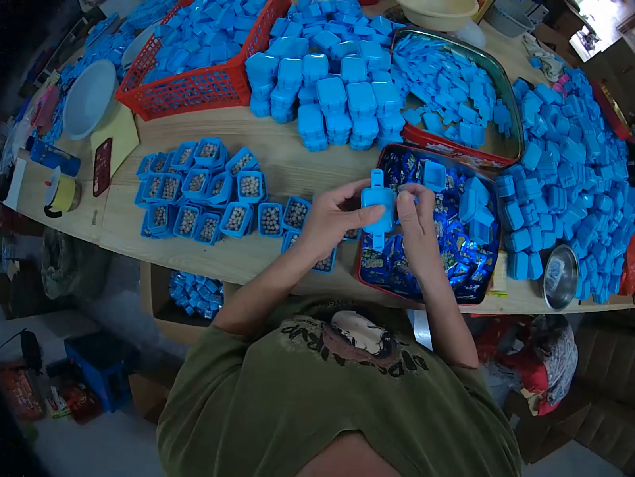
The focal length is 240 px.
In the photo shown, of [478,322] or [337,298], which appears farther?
[478,322]

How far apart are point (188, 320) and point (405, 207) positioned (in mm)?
1172

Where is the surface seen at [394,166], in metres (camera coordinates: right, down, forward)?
(0.132, -0.126, 0.395)

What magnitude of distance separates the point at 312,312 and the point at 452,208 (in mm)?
317

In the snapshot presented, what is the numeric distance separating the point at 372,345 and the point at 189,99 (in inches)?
24.10

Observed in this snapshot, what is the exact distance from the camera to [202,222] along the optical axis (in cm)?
41.8

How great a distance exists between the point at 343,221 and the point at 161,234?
0.348 m

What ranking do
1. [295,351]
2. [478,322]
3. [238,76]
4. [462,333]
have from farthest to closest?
[478,322] → [238,76] → [462,333] → [295,351]

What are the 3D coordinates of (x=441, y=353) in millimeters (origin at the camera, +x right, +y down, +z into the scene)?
(184, 176, 306)

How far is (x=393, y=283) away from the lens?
40.6 cm

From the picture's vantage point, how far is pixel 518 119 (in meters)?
0.377

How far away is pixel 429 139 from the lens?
0.392 m

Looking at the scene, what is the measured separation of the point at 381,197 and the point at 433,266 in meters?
0.109

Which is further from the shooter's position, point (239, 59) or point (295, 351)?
point (239, 59)

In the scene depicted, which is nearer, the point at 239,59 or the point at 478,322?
the point at 239,59

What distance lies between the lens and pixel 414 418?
17.5 cm

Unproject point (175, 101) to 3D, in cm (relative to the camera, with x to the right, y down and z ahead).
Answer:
(-34.8, -32.2, 44.0)

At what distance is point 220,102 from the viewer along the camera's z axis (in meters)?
0.466

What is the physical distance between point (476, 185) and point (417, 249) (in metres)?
0.239

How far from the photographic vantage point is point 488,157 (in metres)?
0.385

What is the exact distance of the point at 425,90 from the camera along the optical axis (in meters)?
0.428

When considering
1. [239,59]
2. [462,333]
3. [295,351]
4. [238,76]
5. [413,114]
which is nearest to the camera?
[295,351]

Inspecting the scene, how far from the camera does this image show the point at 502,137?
43.1 centimetres
